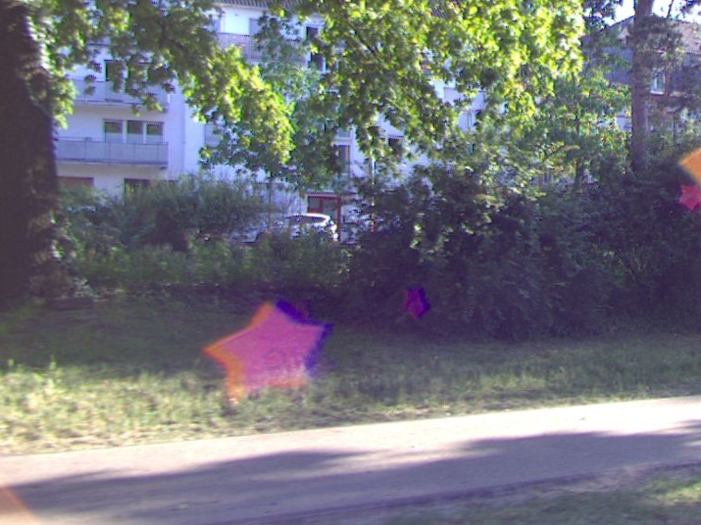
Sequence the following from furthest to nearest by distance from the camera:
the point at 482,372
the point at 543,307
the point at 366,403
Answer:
the point at 543,307 → the point at 482,372 → the point at 366,403

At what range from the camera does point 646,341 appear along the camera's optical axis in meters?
9.10

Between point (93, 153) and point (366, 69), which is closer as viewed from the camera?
point (366, 69)

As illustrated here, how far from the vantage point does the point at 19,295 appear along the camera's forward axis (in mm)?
9542

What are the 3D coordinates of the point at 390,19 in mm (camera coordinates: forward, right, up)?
(10553, 448, 2539)

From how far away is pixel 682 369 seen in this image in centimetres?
807

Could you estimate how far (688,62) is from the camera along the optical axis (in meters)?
29.7

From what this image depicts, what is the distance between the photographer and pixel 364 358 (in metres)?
8.11

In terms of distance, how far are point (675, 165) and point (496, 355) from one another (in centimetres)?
347

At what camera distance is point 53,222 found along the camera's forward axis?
9.99 metres

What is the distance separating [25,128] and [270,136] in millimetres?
5848

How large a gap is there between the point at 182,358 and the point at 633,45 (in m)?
25.3

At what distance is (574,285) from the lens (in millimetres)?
9664

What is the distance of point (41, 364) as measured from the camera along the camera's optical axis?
7896 mm

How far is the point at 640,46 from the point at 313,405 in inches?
1043

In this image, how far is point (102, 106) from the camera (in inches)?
1959

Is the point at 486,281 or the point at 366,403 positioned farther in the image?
the point at 486,281

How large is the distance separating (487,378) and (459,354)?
2.61 feet

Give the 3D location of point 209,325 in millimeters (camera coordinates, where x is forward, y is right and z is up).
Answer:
(9351, -1244, -552)

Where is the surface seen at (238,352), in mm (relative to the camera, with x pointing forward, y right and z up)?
(8292, -876, -703)

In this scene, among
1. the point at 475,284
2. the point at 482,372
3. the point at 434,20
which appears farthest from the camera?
the point at 434,20

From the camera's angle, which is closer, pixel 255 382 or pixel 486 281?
pixel 255 382

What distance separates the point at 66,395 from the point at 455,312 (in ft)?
12.1
